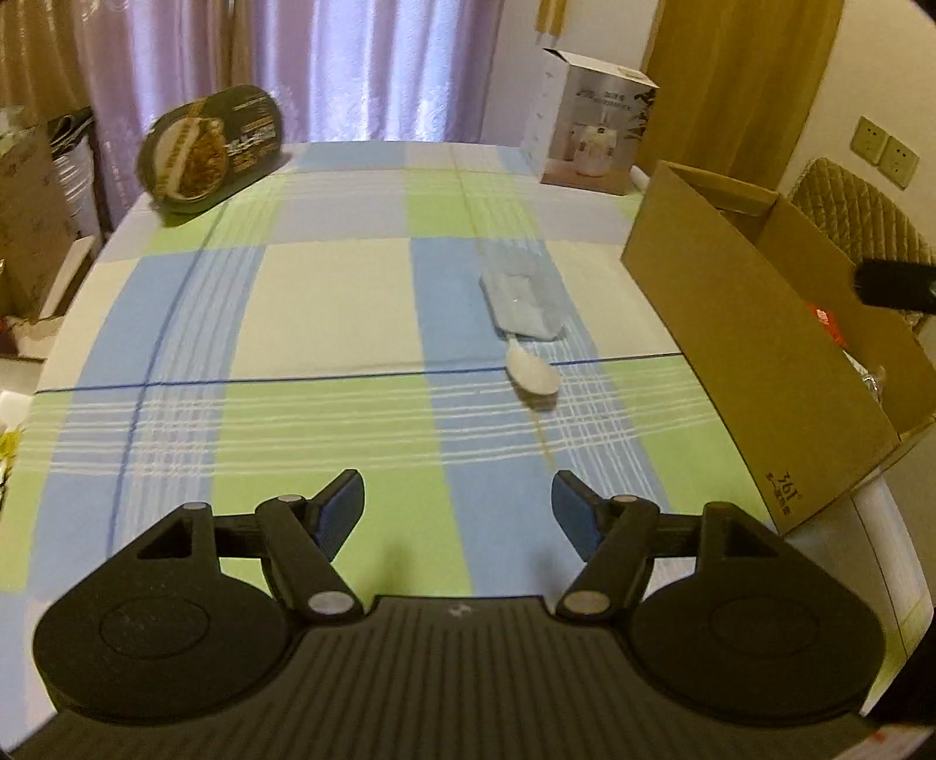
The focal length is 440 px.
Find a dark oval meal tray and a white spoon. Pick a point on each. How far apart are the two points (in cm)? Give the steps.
Dark oval meal tray: at (214, 152), depth ≈ 39.6 cm
White spoon: at (533, 372), depth ≈ 32.4 cm
Gap in the image plane ≈ 41.9 cm
Depth gap = 39.6 − 32.4 = 7.2 cm
Distance = √(gap in the image plane² + depth gap²) = √(41.9² + 7.2²) = 42.5 cm
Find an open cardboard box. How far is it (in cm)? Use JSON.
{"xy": [755, 363], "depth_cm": 27.8}
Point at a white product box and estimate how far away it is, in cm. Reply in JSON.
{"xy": [591, 138], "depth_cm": 50.2}
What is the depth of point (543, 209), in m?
0.507
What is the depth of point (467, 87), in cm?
121.9
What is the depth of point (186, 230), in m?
0.393
